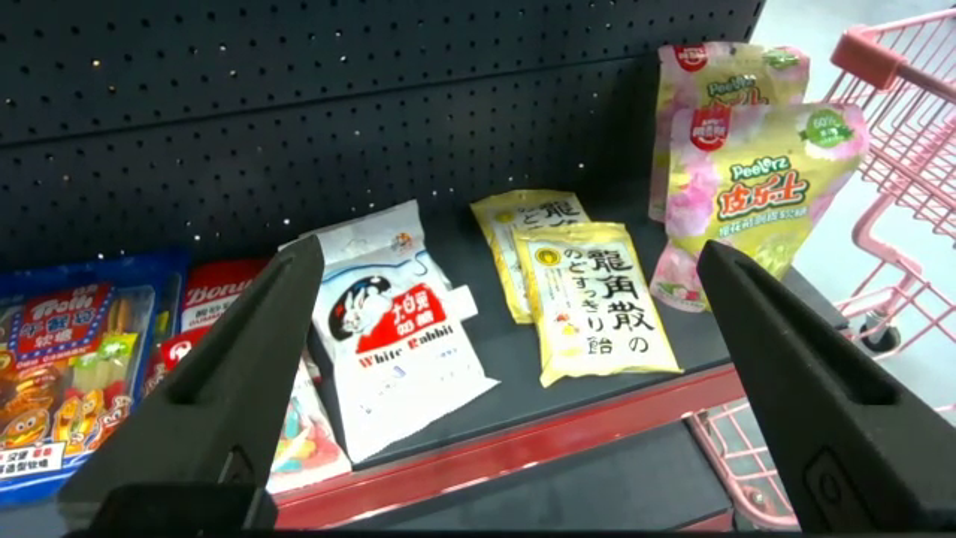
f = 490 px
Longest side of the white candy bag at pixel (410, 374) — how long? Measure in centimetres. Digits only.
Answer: 20.9
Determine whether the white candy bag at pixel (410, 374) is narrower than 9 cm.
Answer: No.
